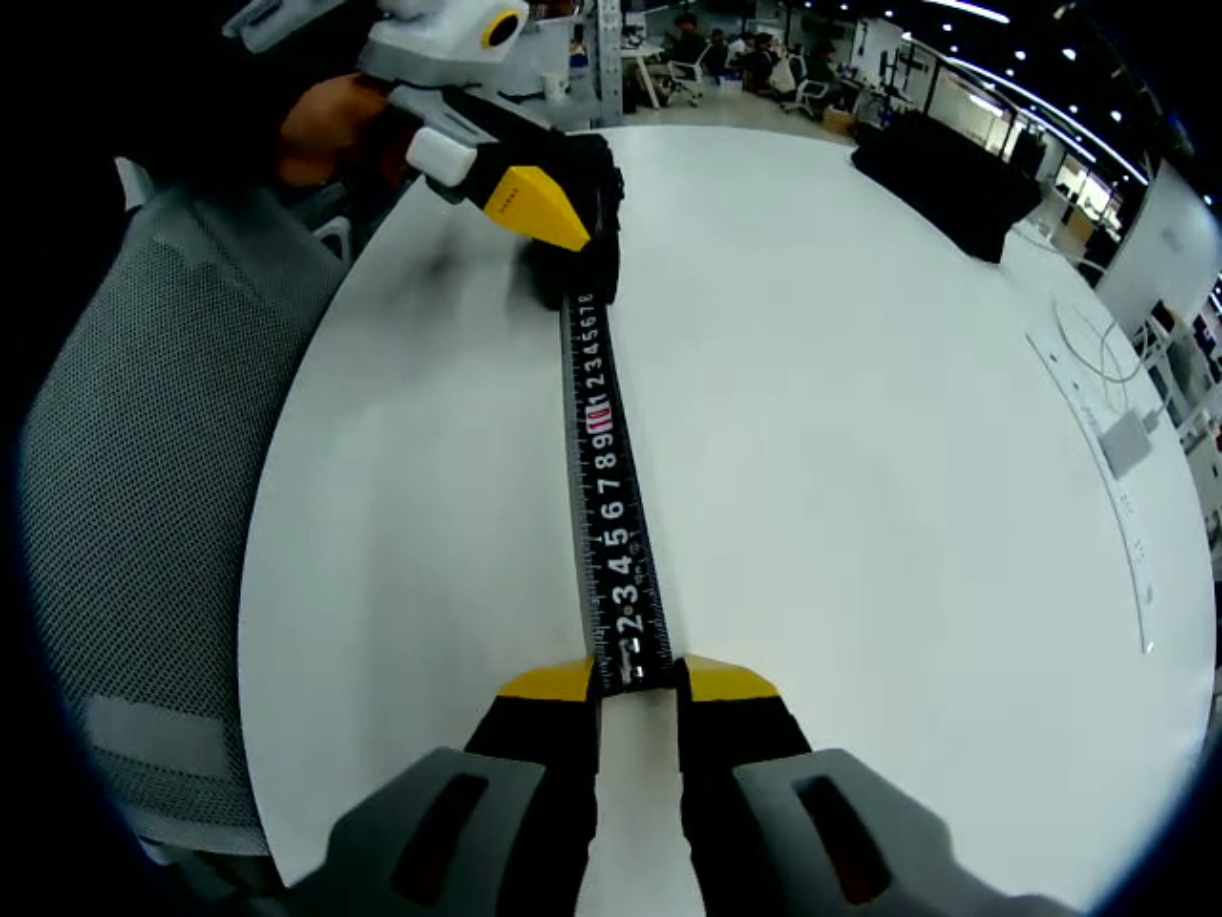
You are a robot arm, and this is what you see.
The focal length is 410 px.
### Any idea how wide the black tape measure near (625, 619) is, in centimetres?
approximately 2.3cm

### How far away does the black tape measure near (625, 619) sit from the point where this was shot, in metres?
approximately 0.118m

